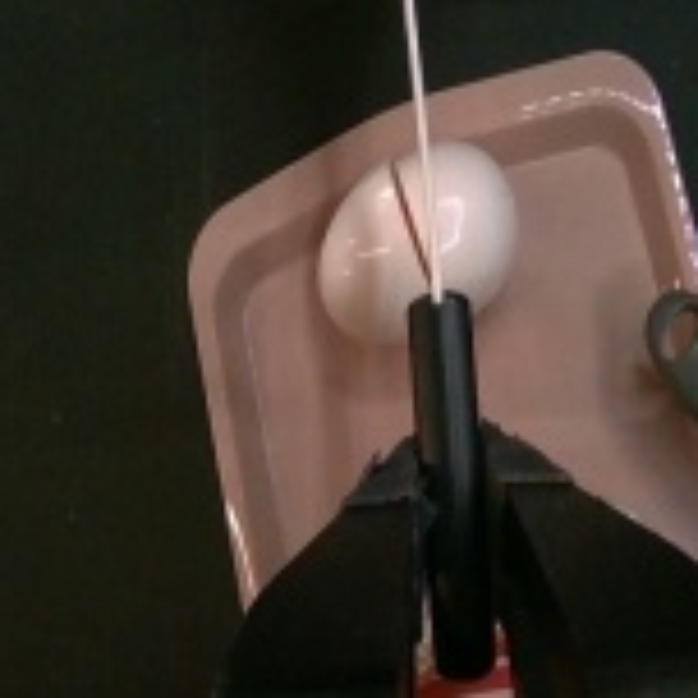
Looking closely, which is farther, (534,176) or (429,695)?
(534,176)

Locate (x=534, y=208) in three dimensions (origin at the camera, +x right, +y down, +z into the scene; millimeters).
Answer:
(58, -32, 220)

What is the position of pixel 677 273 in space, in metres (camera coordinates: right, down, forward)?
(0.095, -0.017, 0.201)

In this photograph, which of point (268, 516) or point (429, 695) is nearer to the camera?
point (429, 695)

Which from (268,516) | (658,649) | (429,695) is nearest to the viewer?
(658,649)

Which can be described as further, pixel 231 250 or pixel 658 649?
pixel 231 250

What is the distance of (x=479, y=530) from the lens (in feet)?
0.384

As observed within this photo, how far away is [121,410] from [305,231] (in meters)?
0.075

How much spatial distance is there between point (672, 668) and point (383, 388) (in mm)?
154

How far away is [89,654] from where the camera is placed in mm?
232

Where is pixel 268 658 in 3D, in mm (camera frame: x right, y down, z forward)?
(-9, 25, 78)

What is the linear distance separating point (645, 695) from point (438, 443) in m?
0.055

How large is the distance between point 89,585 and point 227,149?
0.378ft

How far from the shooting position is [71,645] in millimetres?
234

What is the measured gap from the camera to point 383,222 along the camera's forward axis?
0.644 feet

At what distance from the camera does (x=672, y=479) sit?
20.0 cm

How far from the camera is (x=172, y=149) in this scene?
25.2cm

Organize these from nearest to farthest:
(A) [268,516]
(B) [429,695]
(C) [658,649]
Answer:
1. (C) [658,649]
2. (B) [429,695]
3. (A) [268,516]

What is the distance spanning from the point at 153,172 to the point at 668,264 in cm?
16.8

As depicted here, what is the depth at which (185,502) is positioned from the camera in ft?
0.762

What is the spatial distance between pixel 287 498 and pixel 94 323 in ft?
0.265

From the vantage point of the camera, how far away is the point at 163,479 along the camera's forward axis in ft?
0.771

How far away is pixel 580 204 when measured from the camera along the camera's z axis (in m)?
0.217
